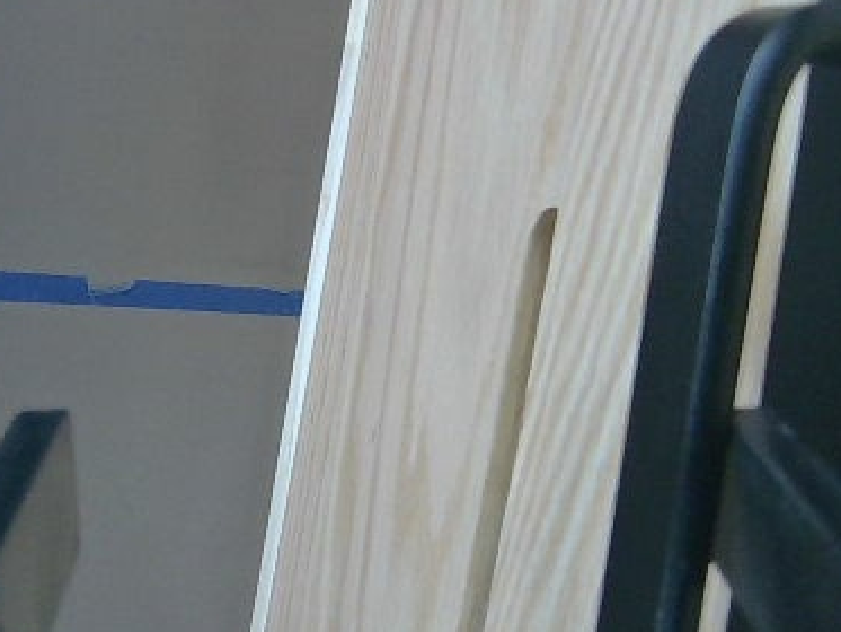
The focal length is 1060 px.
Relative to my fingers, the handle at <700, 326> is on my right.
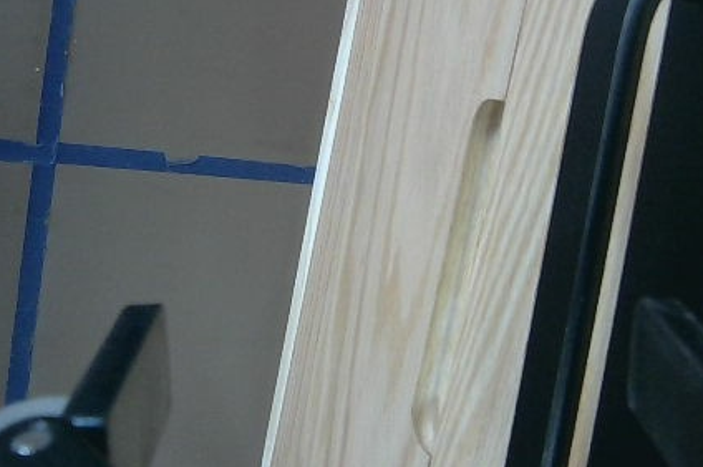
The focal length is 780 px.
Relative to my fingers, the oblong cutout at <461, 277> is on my right.
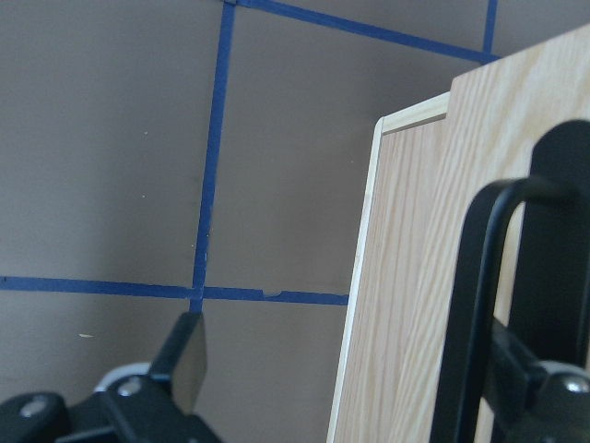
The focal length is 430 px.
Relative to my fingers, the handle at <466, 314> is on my right.
